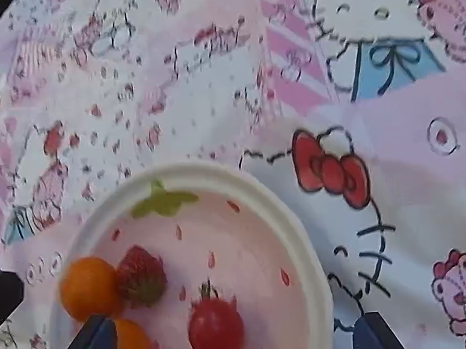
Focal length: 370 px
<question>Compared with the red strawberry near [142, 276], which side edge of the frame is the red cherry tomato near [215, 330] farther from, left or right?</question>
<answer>left</answer>
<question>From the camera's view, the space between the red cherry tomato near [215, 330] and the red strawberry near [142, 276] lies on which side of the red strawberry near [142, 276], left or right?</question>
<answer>right</answer>
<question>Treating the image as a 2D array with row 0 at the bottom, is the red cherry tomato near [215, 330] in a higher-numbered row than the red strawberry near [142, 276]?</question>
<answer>no</answer>
